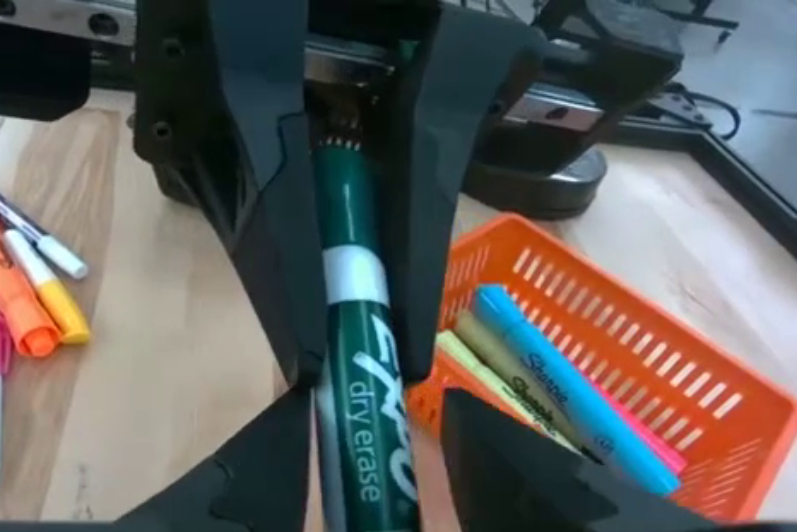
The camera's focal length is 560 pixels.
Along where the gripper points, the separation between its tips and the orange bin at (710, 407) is 0.120 m.
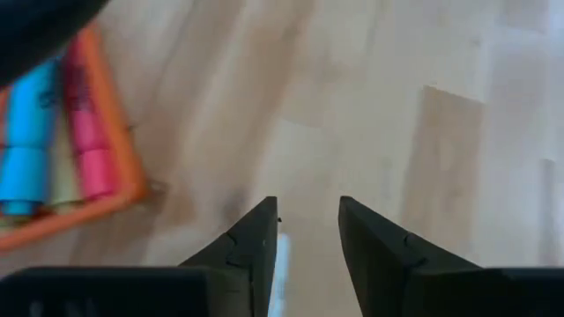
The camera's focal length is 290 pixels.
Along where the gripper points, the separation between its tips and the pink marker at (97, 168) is 0.034 m.
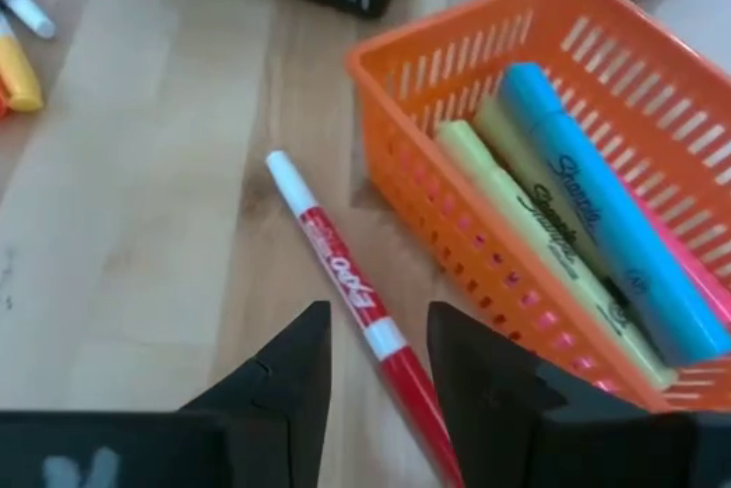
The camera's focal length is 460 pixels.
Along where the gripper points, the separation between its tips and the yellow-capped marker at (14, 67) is 0.099 m.
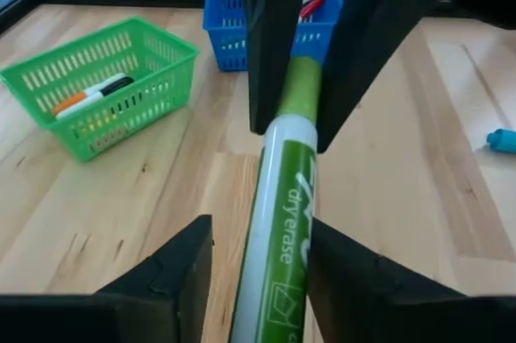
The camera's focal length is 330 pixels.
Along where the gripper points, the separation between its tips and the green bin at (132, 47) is 0.287 m.
